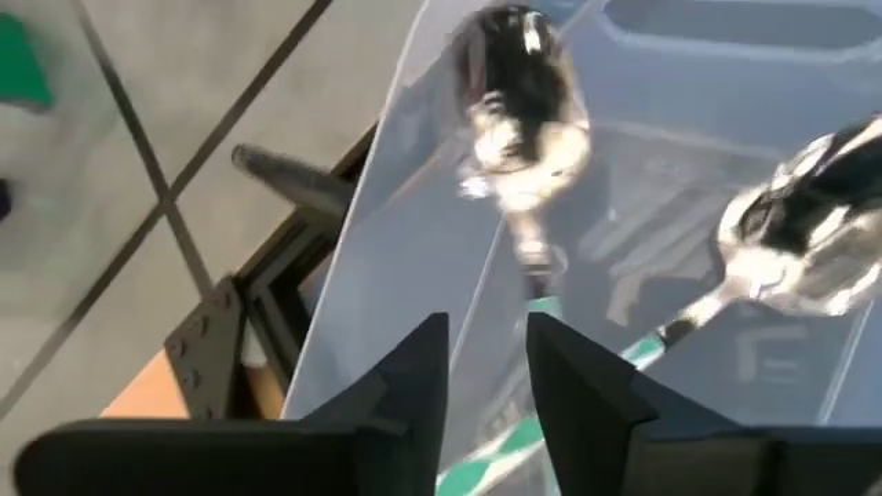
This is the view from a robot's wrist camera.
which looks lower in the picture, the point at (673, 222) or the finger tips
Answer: the finger tips
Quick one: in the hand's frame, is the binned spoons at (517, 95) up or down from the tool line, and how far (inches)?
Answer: up by 2.1
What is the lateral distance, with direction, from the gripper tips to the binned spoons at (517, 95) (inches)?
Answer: right by 0.5
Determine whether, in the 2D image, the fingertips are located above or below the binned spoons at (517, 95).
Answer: below
